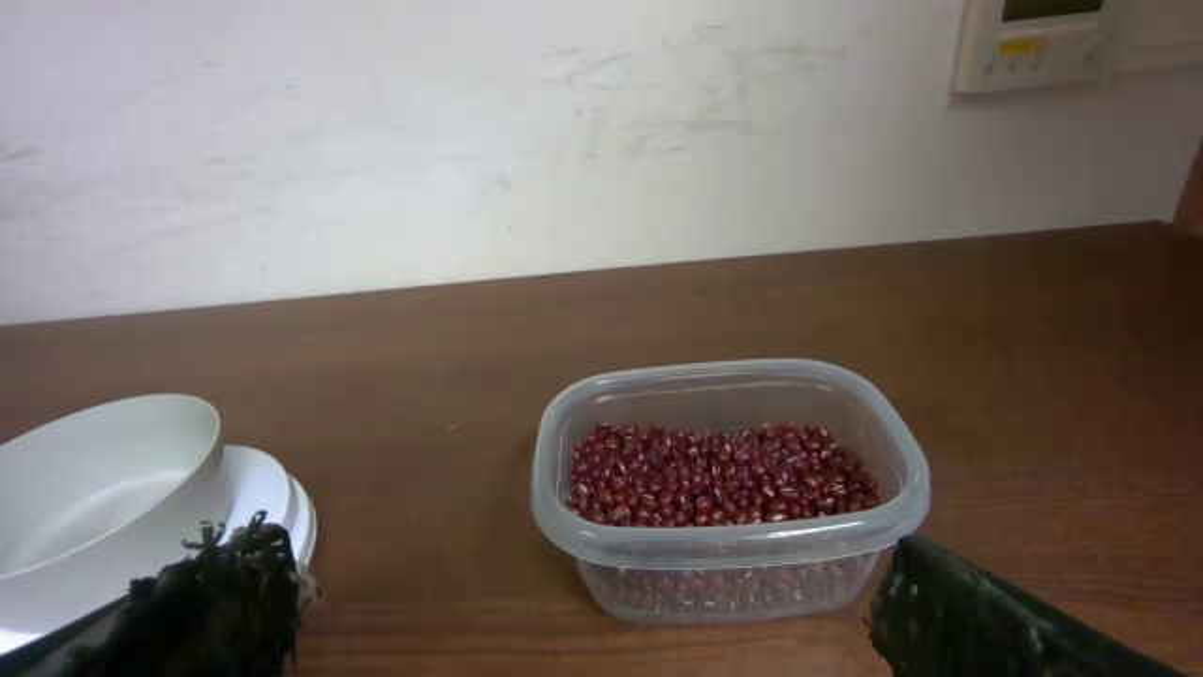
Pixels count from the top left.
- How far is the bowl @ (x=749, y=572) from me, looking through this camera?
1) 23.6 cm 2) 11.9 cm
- 1) 23.6 cm
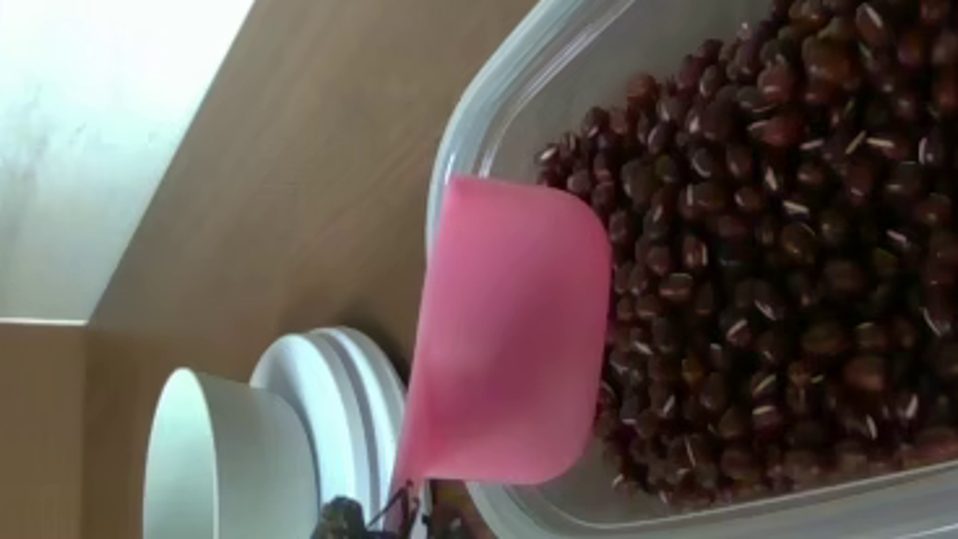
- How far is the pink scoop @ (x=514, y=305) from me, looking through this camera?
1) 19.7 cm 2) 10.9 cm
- 2) 10.9 cm
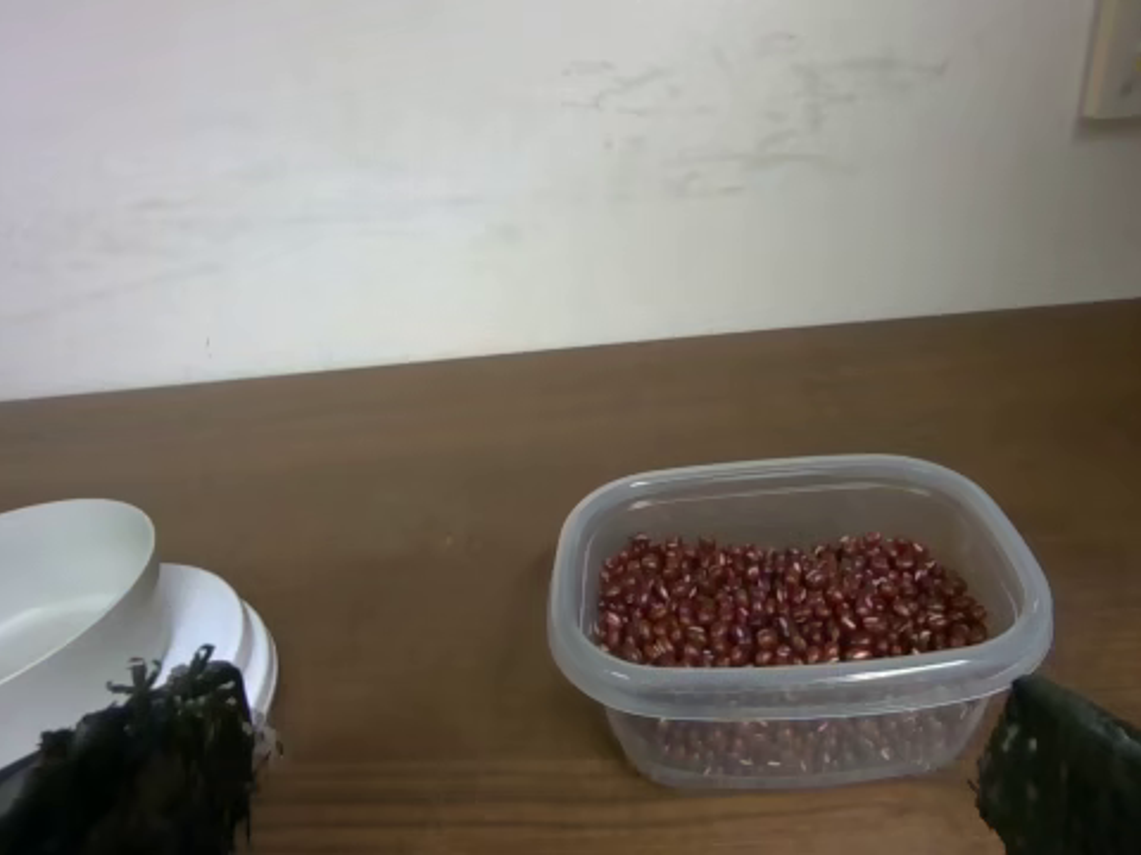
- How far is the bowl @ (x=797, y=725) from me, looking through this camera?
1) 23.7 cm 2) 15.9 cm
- 1) 23.7 cm
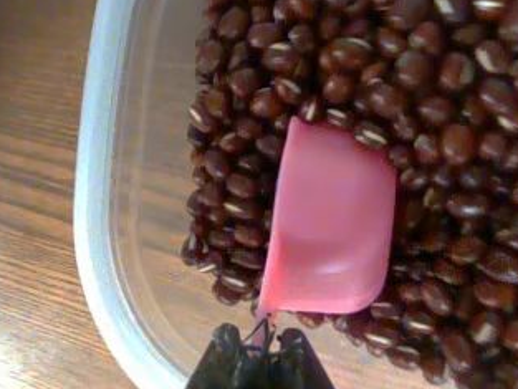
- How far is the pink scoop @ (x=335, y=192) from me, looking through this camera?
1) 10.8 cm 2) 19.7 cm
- 1) 10.8 cm
